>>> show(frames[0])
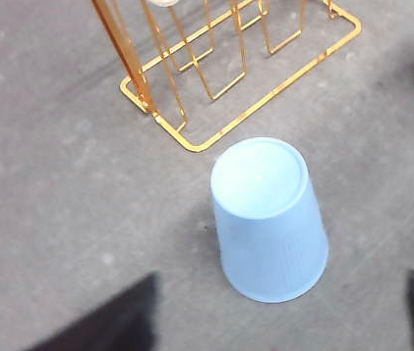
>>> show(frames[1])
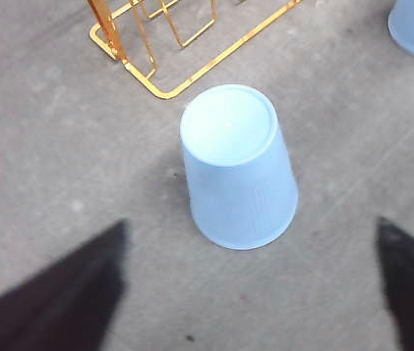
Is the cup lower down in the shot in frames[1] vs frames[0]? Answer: no
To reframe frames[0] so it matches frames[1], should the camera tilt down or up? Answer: down
